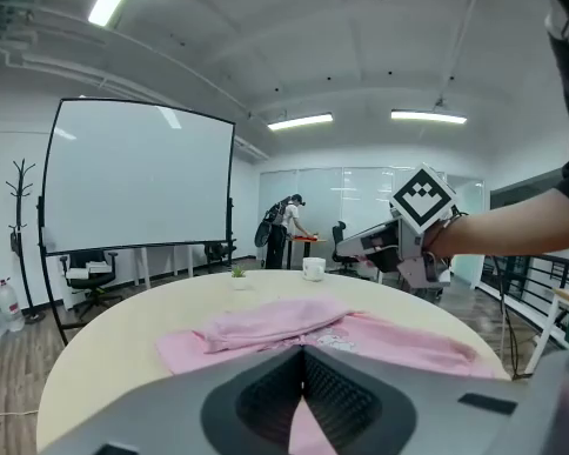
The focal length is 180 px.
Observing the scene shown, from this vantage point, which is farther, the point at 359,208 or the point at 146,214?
the point at 359,208

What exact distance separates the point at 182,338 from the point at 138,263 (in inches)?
116.76

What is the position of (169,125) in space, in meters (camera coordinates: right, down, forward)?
(-0.724, -0.671, 0.987)

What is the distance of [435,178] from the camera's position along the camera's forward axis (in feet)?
0.549

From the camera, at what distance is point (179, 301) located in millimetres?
459

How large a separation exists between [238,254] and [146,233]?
3544 millimetres

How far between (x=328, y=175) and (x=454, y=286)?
362.6cm

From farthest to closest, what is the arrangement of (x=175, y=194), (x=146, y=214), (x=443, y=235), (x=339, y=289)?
(x=175, y=194) > (x=146, y=214) > (x=339, y=289) > (x=443, y=235)

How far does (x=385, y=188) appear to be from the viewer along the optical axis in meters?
3.446

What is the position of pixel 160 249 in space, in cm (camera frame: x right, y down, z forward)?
(-215.0, 31.7, 274.5)

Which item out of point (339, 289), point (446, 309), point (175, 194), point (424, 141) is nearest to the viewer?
point (339, 289)

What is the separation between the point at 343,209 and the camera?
3826 millimetres

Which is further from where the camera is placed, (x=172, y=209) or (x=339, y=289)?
(x=172, y=209)

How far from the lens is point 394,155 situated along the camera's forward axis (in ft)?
11.033

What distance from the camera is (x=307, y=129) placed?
4.251 m

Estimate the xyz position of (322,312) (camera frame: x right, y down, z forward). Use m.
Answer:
(0.090, 0.200, 0.381)

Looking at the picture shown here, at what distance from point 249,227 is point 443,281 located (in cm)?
467.5

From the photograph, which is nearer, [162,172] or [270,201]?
[162,172]

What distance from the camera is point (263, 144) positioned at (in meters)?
4.772

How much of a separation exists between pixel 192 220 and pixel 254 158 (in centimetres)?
411.4

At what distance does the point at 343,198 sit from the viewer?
3.833 meters

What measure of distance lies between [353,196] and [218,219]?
3.236 m

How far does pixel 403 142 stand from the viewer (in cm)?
326.8
